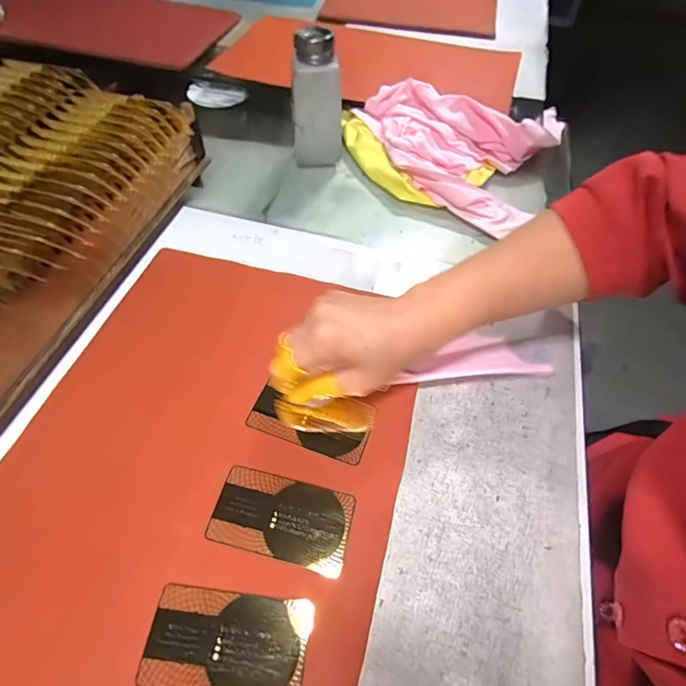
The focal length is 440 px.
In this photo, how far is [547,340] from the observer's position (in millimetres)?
375

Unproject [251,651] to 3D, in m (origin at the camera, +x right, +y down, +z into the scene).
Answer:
(-0.049, 0.166, 0.233)

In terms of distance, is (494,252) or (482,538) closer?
(482,538)

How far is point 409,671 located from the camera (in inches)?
9.36

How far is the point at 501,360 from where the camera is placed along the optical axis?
354 millimetres

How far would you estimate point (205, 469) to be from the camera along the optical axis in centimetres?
29.3

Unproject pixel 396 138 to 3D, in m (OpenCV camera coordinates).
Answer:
(0.062, -0.236, 0.511)

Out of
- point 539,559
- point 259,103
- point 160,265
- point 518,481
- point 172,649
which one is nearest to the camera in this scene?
point 172,649

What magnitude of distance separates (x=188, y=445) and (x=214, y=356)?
82mm

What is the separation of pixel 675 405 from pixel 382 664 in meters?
1.39

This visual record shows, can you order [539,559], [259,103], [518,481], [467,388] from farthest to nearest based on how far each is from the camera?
[259,103]
[467,388]
[518,481]
[539,559]

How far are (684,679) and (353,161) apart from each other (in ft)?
1.68

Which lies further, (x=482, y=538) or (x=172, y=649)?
(x=482, y=538)

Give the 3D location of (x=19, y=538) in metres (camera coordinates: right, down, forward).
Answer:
(-0.218, 0.132, 0.292)

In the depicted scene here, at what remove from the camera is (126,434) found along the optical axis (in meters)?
0.36

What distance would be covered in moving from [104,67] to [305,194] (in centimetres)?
35.9

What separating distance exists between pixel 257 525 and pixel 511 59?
732mm

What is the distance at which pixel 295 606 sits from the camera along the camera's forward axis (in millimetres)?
248

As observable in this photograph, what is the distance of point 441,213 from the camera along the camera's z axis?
48.0 cm

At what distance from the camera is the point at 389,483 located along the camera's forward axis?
28.7 centimetres

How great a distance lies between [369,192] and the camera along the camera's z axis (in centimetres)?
50.3

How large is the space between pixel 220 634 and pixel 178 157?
409 mm

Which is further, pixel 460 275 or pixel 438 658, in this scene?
pixel 460 275
